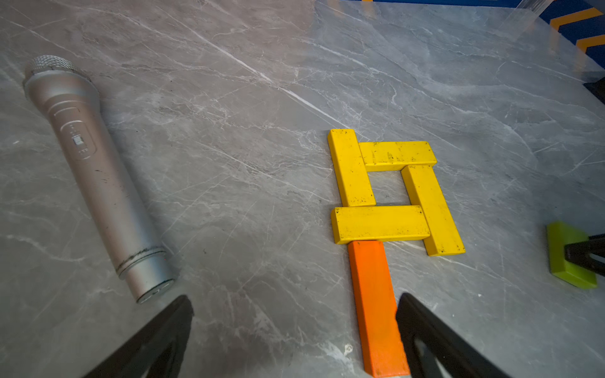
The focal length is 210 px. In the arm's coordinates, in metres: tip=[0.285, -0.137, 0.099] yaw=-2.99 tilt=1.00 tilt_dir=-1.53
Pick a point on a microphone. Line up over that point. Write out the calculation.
Microphone: at (95, 176)
Going straight down, the gripper lands at: (278, 309)
Error right in the image ~ -0.148 m
Error up in the image ~ 0.083 m
Image right, in the arm's axes = (cos(yaw), sin(yaw)) = (cos(-2.99), sin(-2.99)) = (-0.989, -0.151)
Image up, in the arm's axes = (-sin(yaw), cos(yaw)) = (0.151, -0.989)
Move = error right * image right + error up * image up = -0.148 * (-0.989, -0.151) + 0.083 * (0.151, -0.989) = (0.159, -0.060) m
Target = tip + move = (0.285, -0.137) + (0.159, -0.060) = (0.444, -0.197) m
Length of the move = sqrt(0.159**2 + (-0.060)**2) = 0.170 m
Lined up before the move (within 0.02 m)? 0.170 >= 0.02, so no
